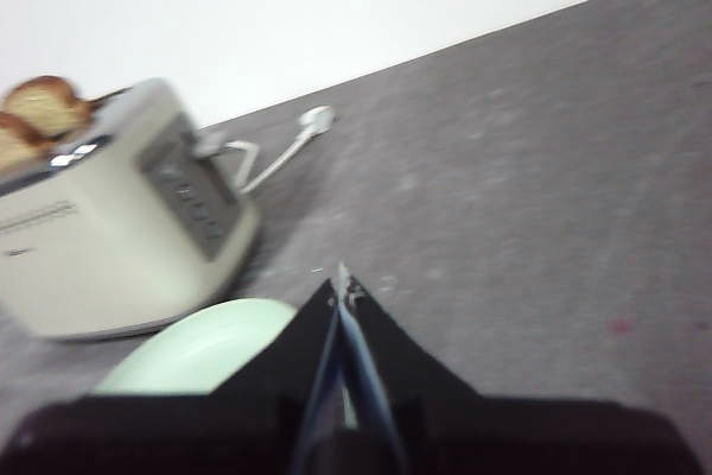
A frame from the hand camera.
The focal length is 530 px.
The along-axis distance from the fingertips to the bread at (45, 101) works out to 30.1 cm.
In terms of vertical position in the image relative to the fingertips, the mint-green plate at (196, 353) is further down.
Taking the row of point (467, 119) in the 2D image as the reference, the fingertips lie below it.
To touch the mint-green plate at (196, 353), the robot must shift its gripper 11.3 cm left, 20.0 cm down and 23.0 cm forward.
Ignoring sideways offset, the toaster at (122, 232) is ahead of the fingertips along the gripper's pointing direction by 24.8 cm.
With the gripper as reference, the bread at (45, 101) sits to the left.
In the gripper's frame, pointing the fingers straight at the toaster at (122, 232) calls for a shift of 16.3 cm left and 10.4 cm down.
